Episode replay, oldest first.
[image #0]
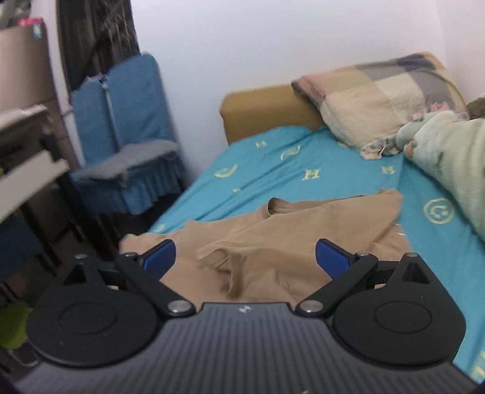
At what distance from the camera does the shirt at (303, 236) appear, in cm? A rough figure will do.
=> 31 cm
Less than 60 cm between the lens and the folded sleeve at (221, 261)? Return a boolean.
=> True
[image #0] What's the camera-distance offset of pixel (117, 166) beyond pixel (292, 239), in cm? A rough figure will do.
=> 52 cm
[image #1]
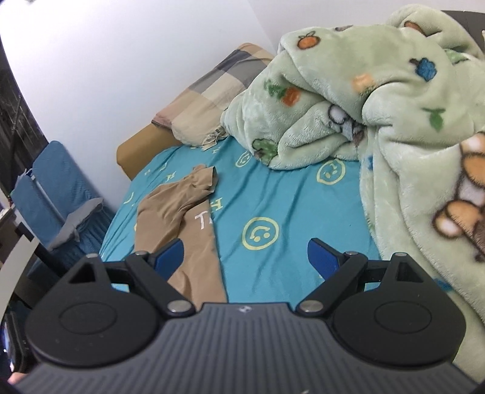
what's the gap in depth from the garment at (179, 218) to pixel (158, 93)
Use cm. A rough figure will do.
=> 62 cm
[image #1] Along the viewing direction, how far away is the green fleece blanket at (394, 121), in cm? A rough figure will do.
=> 22 cm
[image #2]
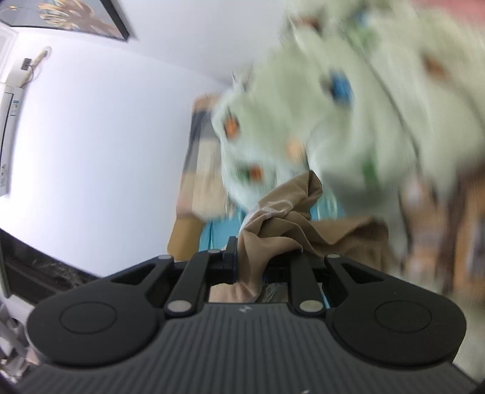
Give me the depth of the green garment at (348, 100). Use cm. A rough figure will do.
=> 25 cm
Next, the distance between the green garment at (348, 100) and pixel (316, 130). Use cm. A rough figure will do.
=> 6 cm
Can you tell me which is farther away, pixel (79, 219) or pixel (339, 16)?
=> Pixel (79, 219)
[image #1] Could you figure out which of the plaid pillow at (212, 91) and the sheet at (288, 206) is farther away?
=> The plaid pillow
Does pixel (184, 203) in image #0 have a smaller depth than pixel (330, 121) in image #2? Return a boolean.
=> False
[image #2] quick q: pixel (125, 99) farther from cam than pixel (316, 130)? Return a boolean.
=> True
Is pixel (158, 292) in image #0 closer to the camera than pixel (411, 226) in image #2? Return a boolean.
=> True
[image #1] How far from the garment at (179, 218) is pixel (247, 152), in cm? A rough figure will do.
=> 33 cm
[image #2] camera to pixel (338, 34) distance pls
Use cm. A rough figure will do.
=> 23 cm
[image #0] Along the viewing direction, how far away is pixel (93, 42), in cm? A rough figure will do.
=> 102 cm
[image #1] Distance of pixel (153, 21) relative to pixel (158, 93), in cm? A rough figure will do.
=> 45 cm
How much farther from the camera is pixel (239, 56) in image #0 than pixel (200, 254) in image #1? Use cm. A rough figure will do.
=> 48 cm
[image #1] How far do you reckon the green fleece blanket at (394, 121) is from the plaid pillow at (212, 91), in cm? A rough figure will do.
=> 89 cm
